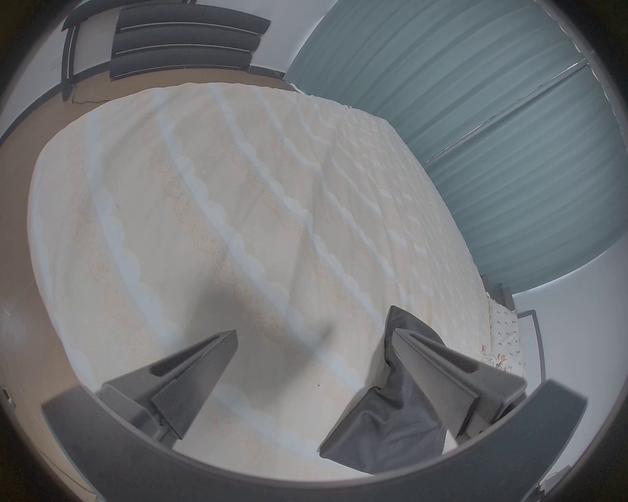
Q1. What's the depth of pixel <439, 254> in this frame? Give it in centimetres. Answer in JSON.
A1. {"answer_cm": 43.2}

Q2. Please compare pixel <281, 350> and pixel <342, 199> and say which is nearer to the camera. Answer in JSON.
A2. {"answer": "pixel <281, 350>"}

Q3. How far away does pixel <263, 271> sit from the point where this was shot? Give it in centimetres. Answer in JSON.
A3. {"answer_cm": 13.3}

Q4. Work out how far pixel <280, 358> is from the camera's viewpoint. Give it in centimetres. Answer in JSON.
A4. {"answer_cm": 11.4}

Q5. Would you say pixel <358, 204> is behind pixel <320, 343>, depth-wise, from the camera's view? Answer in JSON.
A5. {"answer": true}

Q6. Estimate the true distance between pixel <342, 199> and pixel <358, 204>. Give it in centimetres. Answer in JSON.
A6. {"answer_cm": 3.3}

